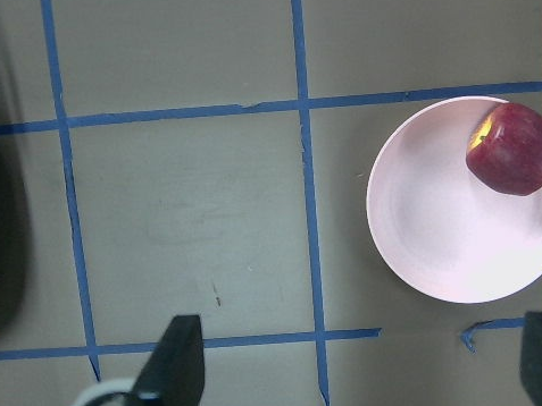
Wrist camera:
How far would the fingers have to move in a straight line to touch the bowl near (464, 240)? A rough figure will do. Spell it out.
thirty-nine centimetres
